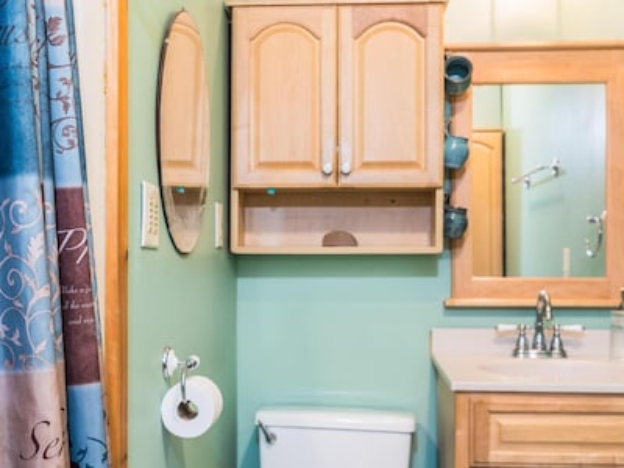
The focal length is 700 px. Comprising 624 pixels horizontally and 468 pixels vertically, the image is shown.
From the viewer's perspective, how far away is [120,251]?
48.0 inches

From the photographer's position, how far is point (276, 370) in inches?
95.1

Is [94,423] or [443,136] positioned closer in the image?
[94,423]

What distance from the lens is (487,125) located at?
2351 millimetres

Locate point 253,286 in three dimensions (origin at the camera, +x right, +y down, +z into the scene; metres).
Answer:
(-0.20, 0.18, 2.41)

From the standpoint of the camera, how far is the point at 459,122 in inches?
92.7

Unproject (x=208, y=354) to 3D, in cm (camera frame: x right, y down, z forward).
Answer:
(-29, 33, 193)

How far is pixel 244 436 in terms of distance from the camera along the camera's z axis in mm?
2431

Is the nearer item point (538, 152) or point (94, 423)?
point (94, 423)

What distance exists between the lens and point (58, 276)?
3.13ft

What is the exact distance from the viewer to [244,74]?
222 centimetres

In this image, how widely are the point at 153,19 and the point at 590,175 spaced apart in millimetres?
1570

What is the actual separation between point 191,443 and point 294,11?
52.5 inches

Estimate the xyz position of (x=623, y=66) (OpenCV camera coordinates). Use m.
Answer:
(1.02, -0.55, 2.34)

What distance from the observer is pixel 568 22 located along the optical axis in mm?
2384

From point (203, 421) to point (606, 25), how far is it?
73.6 inches

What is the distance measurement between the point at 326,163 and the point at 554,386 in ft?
3.01

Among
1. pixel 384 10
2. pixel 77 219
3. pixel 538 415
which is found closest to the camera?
pixel 77 219

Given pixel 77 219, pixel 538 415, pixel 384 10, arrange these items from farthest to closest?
pixel 384 10, pixel 538 415, pixel 77 219

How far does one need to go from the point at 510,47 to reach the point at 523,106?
20 cm

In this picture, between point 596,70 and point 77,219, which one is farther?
point 596,70

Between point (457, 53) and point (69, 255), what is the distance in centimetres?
174

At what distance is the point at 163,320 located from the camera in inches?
58.1
